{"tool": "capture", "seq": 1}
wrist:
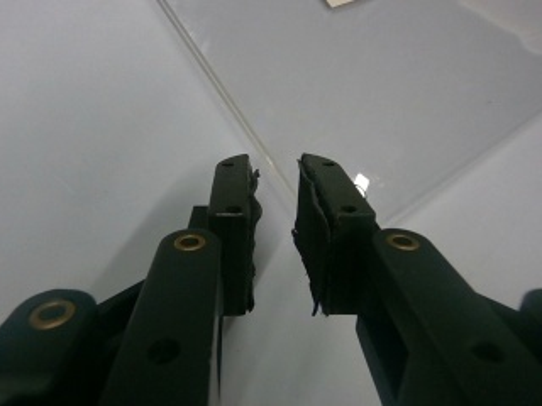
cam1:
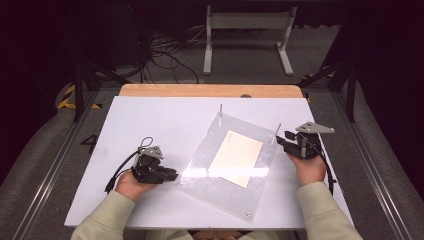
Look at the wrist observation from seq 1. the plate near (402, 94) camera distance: 16.1 cm
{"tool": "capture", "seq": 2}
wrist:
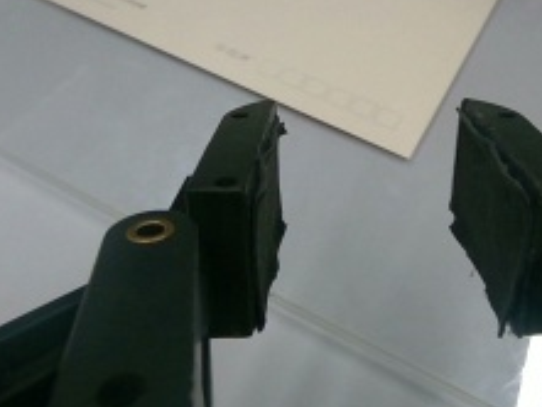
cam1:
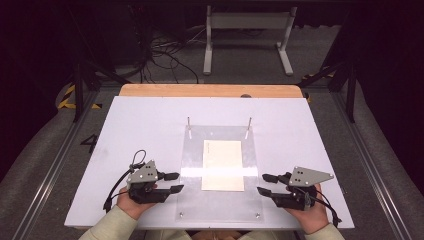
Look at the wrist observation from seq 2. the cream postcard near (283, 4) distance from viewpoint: 23.8 cm
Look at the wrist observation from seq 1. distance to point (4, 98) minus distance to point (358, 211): 2.7 cm
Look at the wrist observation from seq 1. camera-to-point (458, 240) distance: 14.4 cm
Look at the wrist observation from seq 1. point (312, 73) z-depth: 14.9 cm
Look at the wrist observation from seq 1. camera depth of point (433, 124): 16.1 cm
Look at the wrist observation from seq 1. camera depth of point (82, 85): 11.7 cm
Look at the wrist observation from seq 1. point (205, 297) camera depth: 6.1 cm
